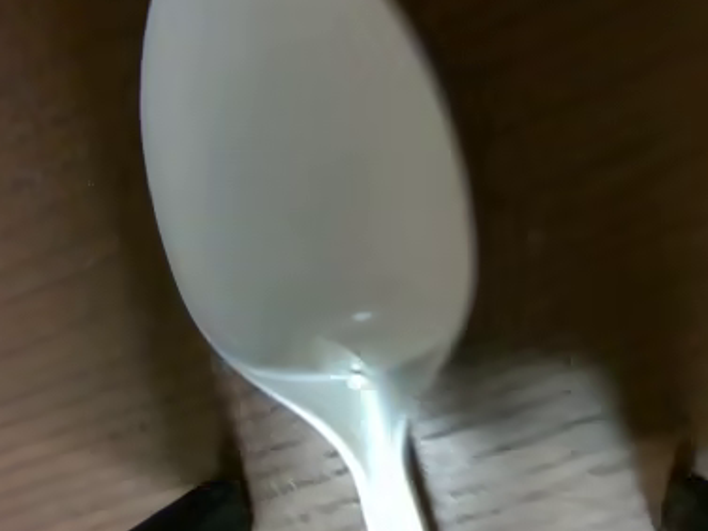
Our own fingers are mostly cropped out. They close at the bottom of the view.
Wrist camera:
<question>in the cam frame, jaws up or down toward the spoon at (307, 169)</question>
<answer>up</answer>
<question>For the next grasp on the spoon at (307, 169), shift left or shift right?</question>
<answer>left</answer>
